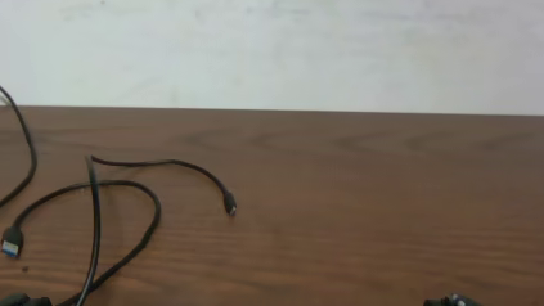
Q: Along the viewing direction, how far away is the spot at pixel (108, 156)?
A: That's 47.4 cm.
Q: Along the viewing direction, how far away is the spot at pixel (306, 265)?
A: That's 34.8 cm.
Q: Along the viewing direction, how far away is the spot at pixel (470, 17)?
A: That's 60.0 cm.
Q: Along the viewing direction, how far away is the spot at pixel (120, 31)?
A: That's 54.9 cm.
